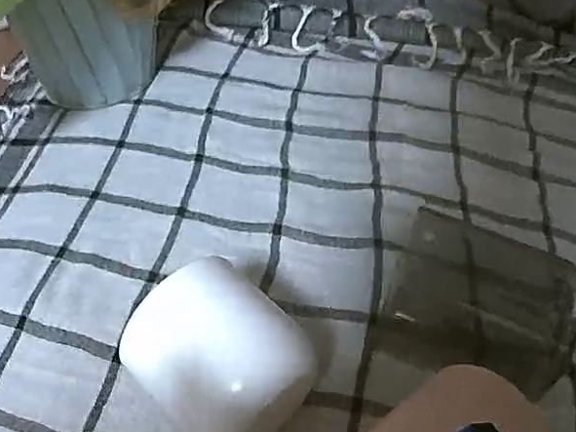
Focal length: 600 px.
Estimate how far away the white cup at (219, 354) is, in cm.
25.1
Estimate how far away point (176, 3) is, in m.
0.508
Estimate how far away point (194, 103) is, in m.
0.446
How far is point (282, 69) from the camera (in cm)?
47.1
